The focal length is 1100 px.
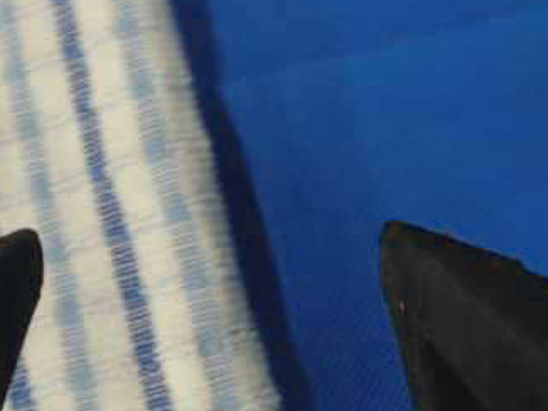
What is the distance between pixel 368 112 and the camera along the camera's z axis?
0.717 feet

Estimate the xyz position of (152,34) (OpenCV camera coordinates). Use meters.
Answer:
(-0.025, -0.035, 0.221)

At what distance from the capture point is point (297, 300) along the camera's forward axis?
0.690ft

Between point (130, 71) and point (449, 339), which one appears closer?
point (449, 339)

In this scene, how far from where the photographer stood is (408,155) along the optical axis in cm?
21.6

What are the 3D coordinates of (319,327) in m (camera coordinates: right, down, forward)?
(0.009, 0.023, 0.209)

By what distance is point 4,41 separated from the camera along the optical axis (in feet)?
0.731

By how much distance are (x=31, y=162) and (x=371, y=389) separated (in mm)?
81

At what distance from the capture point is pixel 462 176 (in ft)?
0.703

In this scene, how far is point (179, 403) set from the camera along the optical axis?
0.204m

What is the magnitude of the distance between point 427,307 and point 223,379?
3.09 inches

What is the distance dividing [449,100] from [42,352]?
9.3 cm

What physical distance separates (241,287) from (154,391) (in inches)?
1.02

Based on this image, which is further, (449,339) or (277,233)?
(277,233)

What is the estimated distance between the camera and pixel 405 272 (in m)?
0.145

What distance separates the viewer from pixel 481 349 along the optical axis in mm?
111

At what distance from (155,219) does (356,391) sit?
50 mm

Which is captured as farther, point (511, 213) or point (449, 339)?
point (511, 213)

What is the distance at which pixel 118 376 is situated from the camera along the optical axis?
207 millimetres

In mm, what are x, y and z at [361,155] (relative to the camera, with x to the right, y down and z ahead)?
(17, -10, 216)
